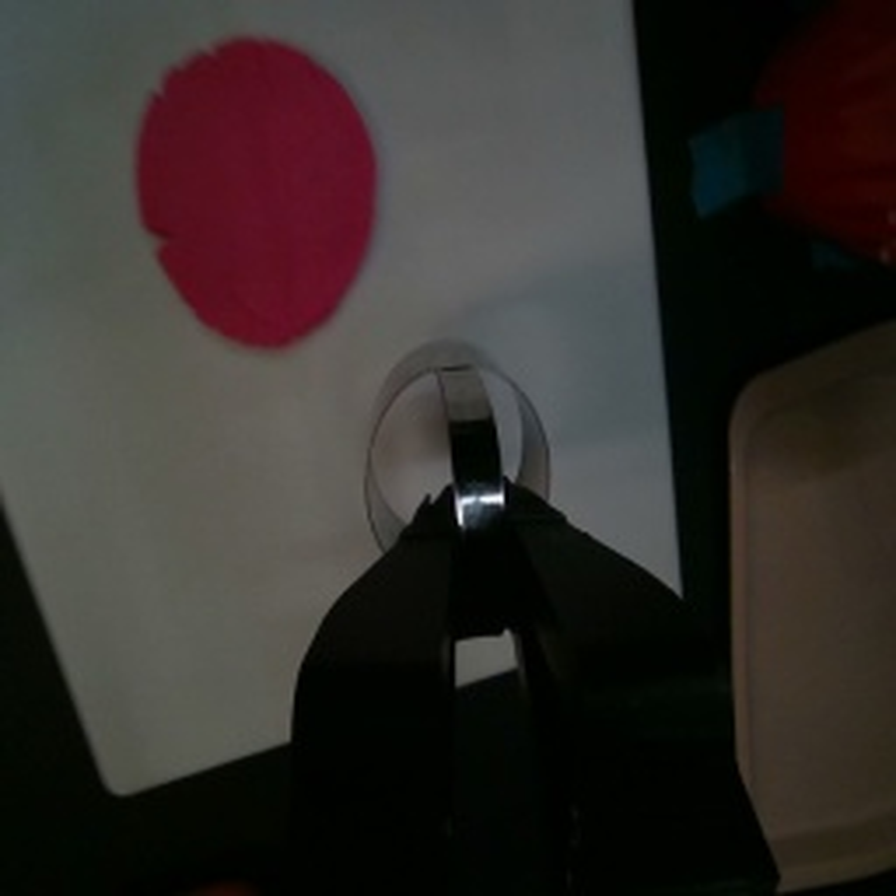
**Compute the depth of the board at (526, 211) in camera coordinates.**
Approximately 19.8cm.

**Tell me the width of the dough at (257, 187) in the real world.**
About 7.8cm, judging by the image.

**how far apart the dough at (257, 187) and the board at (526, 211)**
I'd say 9.4cm.

